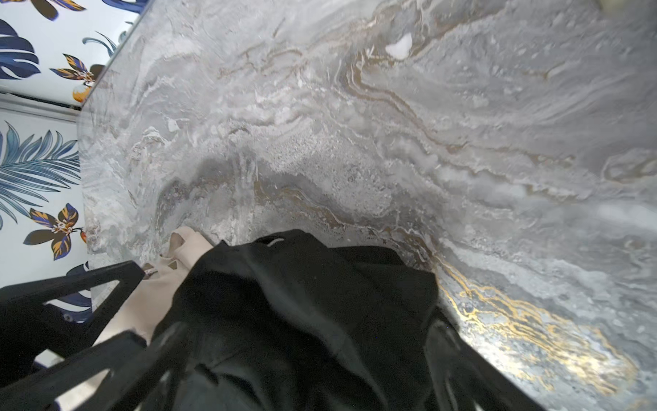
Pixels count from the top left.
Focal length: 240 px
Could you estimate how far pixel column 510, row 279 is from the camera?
17.9 cm.

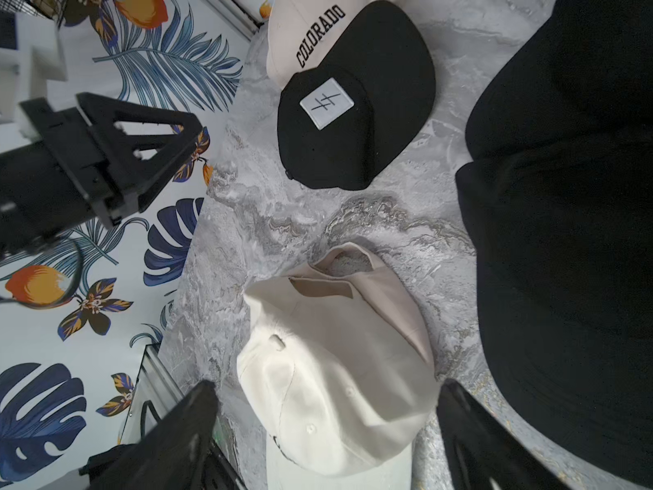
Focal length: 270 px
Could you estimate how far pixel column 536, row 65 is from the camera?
21.7 cm.

